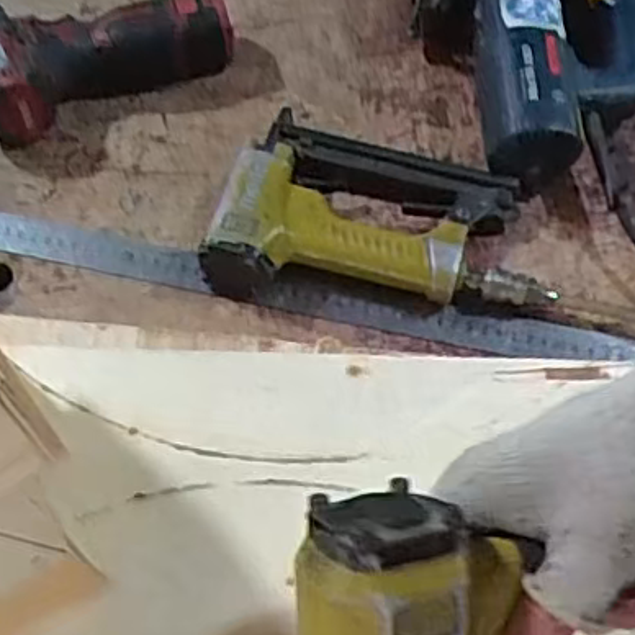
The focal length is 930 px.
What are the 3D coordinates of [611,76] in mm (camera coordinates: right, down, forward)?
(207, -170, 660)

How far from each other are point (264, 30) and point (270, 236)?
0.22 meters

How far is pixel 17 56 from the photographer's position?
66.2 centimetres

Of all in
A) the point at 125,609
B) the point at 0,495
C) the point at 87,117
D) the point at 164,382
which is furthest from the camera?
the point at 87,117

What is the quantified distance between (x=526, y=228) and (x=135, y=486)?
32.6 centimetres

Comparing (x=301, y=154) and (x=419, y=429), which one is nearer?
(x=419, y=429)

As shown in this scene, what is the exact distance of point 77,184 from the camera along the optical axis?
68.0cm

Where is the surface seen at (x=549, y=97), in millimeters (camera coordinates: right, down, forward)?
(155, -147, 624)

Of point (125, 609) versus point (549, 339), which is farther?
point (549, 339)

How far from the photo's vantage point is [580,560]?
1.140 ft

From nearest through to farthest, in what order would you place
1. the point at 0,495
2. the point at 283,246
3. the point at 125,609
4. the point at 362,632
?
the point at 362,632, the point at 0,495, the point at 125,609, the point at 283,246

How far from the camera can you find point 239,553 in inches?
20.68

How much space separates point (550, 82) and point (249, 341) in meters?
0.27

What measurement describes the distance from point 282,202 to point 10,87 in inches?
8.35

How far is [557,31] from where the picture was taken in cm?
66.0

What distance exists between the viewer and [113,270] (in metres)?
0.64

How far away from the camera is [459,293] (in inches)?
24.46

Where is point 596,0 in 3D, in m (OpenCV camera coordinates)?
(0.208, -0.237, 0.699)

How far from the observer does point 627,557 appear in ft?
1.12

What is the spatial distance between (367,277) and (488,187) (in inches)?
4.33

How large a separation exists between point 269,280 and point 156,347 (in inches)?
3.62

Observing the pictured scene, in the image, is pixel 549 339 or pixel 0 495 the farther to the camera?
pixel 549 339

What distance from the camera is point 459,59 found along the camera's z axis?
72.1 cm
